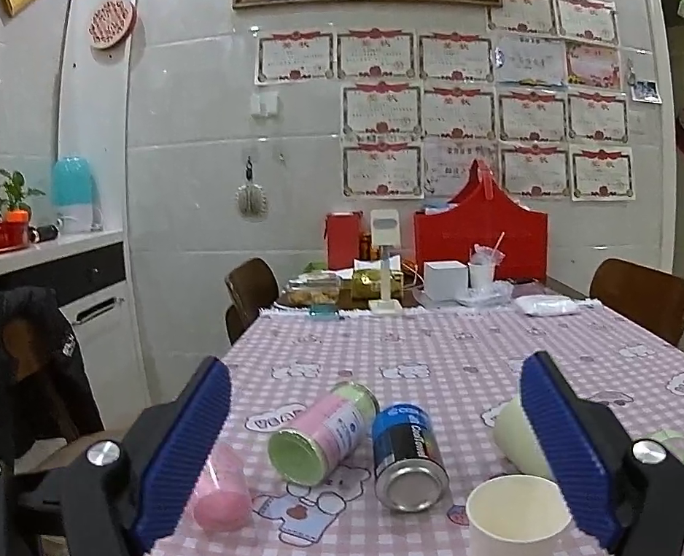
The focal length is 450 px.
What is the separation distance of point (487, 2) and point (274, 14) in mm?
767

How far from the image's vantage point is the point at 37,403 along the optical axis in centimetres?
95.8

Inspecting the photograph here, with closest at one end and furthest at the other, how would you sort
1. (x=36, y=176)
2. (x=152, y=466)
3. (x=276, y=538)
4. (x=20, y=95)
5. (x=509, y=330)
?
(x=152, y=466)
(x=276, y=538)
(x=509, y=330)
(x=20, y=95)
(x=36, y=176)

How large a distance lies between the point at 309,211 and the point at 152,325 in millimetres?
770

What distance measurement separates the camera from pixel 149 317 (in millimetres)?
1652

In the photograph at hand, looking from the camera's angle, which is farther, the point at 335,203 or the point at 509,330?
the point at 335,203

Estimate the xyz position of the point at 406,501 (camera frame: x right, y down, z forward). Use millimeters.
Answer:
(55, 202, 367)

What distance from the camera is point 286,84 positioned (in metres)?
1.45

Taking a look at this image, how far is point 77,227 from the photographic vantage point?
4.740 feet

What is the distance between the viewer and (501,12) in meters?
1.33

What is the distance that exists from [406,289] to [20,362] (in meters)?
1.04

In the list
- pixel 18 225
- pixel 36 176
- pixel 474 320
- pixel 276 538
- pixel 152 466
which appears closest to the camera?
pixel 152 466

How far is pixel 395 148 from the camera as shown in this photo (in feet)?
4.82

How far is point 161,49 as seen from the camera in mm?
1449

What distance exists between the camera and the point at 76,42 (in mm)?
1423

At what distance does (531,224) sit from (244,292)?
2.828ft

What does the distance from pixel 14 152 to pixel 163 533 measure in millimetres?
1728

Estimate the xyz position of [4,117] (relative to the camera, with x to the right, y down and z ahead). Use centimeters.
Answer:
(-120.7, -52.7, 117.7)

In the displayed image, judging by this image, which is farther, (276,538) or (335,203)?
(335,203)

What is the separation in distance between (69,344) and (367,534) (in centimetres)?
94.3

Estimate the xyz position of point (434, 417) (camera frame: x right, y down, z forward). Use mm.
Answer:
(119, 183, 561)

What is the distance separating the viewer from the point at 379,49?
140.2cm

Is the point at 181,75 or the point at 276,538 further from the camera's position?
the point at 181,75
